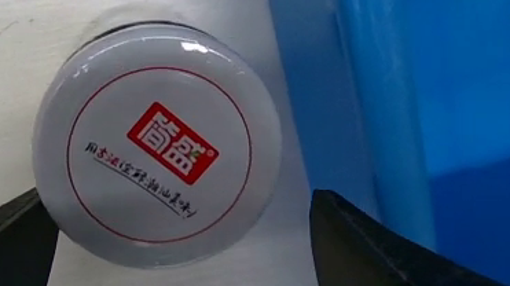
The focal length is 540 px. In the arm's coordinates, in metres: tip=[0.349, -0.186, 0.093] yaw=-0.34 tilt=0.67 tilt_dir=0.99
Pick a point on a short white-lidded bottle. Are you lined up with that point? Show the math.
Short white-lidded bottle: pixel (158, 150)
Where the gripper would land if lowered vertically: (181, 200)
Error right in the image ≈ -0.008 m
Error up in the image ≈ 0.019 m
Image right, in the arm's axes = (cos(yaw), sin(yaw)) = (cos(-0.34), sin(-0.34)) = (0.943, -0.333)
Image up, in the arm's axes = (-sin(yaw), cos(yaw)) = (0.333, 0.943)
Move = error right * image right + error up * image up = -0.008 * (0.943, -0.333) + 0.019 * (0.333, 0.943) = (-0.001, 0.021) m
Target = tip + move = (0.349, -0.186) + (-0.001, 0.021) = (0.348, -0.165) m
Length of the move = sqrt((-0.001)^2 + 0.021^2) = 0.021 m
Lined up (within 0.02 m)? 0.021 >= 0.02, so no
